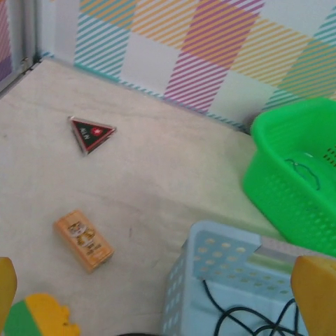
<question>Is the gap between the camera and the small orange block at (83, 240) smaller than 56 cm?</question>
<answer>Yep</answer>
<question>At what distance from the camera does the surface at (17, 17) appear? A rough figure will do. Reply in plain English.</question>
<answer>Somewhere near 42 cm.</answer>
<question>Let me know the depth of the surface at (265, 183). A rough figure will do. Reply in plain English.</question>
<answer>Somewhere near 34 cm.</answer>
<question>Which of the surface at (209, 260) and the surface at (166, 49) is at the front, depth-wise? Reply in plain English.</question>
<answer>The surface at (209, 260) is closest.</answer>
